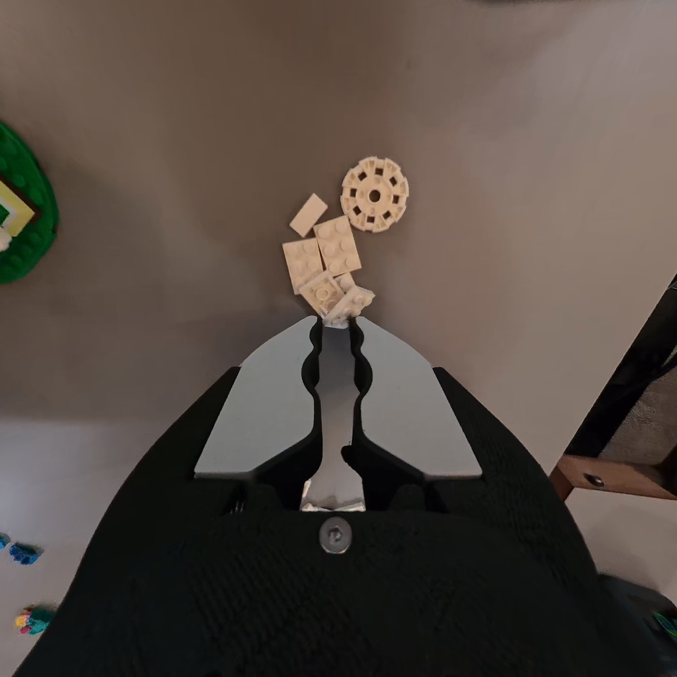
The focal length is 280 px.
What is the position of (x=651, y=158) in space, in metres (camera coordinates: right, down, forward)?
(0.126, -0.073, 0.115)

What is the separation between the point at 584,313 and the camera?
0.466 feet

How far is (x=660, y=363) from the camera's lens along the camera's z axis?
23.3 centimetres

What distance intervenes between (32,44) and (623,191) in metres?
0.24

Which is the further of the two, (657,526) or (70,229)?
(657,526)

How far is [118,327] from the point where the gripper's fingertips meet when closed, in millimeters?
117

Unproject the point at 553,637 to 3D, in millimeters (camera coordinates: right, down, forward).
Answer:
(30, 41, 39)

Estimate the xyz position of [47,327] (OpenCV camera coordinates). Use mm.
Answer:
(-157, -6, 153)

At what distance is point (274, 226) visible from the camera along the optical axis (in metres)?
0.13

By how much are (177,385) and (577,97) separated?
0.747 feet

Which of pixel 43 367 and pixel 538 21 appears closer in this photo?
pixel 538 21

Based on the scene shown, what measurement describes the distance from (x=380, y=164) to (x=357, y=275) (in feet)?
0.15

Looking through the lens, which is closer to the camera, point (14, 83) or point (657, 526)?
point (14, 83)

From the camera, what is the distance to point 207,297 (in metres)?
0.14

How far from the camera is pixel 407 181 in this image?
0.12m

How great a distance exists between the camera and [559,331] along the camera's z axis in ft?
0.48

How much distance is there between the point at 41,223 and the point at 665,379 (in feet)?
1.44

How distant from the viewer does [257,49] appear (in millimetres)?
105

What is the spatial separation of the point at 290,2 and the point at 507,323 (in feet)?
0.52

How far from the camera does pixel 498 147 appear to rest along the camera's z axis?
0.12m

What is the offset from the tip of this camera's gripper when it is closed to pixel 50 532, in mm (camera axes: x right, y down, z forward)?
(-228, 162, 81)

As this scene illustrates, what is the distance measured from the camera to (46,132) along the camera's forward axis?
0.12 metres

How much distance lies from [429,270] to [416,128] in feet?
0.19

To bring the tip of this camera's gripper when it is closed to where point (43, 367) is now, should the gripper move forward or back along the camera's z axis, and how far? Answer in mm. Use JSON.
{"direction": "forward", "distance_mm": 18}

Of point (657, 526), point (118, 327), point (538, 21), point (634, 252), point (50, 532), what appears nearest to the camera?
point (538, 21)

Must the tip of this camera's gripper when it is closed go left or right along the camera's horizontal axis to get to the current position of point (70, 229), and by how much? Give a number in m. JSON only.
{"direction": "left", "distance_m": 0.124}

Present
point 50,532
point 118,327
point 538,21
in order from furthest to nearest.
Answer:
point 50,532
point 118,327
point 538,21
